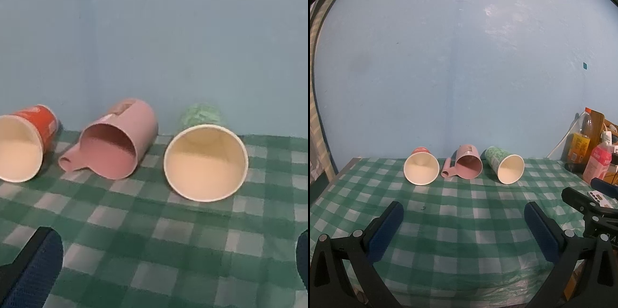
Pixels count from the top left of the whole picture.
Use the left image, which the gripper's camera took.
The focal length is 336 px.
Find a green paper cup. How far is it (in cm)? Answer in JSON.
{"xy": [206, 163], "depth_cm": 39.0}
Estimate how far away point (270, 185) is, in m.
0.378
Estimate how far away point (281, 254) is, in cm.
28.3
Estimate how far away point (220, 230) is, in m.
0.315
